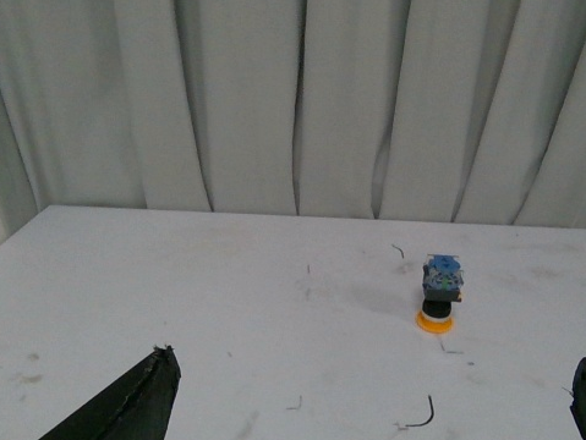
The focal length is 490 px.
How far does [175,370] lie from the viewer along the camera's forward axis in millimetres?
102

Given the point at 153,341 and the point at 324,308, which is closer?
the point at 153,341

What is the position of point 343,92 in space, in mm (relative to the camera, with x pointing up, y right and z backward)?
(153, 61, -596)

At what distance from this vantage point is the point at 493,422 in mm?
390

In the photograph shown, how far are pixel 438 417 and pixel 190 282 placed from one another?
1.035ft

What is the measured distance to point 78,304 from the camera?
0.54 metres

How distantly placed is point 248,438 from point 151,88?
1.398 feet

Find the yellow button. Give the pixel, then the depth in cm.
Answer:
(441, 298), 47.5 cm

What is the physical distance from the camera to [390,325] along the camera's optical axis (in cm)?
50.3

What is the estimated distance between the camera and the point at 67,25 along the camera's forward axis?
0.59m

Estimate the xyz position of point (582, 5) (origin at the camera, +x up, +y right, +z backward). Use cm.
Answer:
(24.2, 32.7, -54.1)

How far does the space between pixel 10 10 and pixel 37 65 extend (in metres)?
0.06

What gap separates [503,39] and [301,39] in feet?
0.76

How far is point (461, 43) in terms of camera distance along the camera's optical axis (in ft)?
1.80

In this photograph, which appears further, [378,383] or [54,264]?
[54,264]

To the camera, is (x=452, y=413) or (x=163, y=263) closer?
(x=452, y=413)

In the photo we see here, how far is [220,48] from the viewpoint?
583 mm

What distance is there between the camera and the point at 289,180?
67.9 centimetres
